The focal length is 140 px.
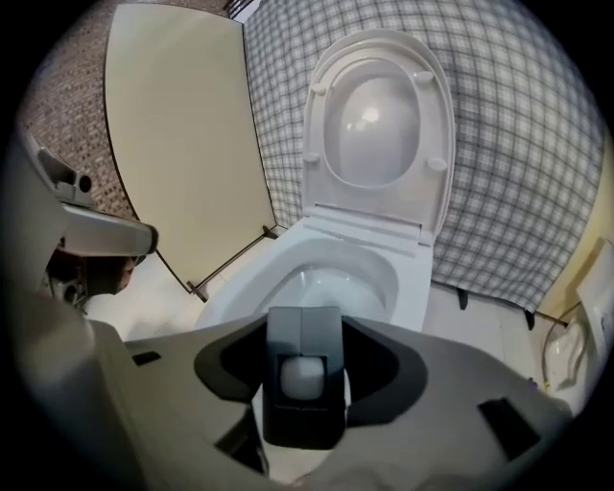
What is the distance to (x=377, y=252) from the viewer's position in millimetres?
301

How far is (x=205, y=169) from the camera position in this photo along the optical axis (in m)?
0.693

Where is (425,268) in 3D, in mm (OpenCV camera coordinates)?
(233, 48, 240)

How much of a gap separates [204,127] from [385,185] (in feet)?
3.238

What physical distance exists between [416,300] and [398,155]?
32.1 centimetres

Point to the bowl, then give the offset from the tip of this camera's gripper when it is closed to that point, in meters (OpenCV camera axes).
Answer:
(335,278), offset (0.091, 0.054, 0.326)

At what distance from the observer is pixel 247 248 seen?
1.080 meters

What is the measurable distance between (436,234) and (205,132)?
113.0 cm

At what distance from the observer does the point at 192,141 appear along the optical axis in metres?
0.574

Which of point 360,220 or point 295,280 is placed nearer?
point 360,220

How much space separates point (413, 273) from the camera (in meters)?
0.236

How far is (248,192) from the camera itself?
3.212ft

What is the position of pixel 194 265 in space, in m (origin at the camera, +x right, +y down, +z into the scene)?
(-0.709, 0.134, 0.767)

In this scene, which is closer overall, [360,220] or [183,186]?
[360,220]

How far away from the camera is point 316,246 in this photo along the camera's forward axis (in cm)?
39.0

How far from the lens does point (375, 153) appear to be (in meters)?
0.317

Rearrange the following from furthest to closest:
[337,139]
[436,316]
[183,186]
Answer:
[183,186]
[436,316]
[337,139]

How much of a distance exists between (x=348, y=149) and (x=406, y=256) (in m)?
0.313
